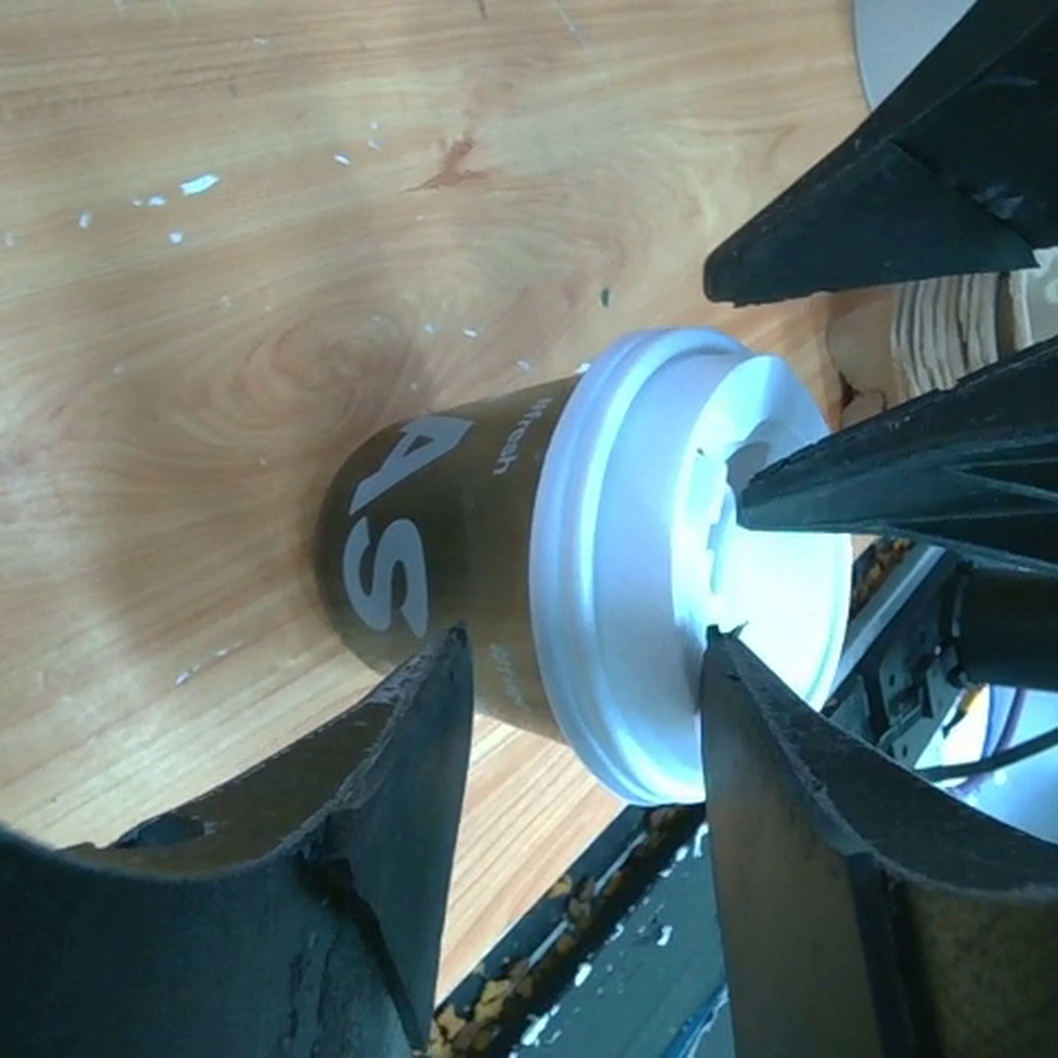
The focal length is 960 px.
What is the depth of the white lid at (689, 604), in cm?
16.5
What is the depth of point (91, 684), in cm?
18.7
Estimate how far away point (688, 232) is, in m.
0.335
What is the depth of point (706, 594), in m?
0.154
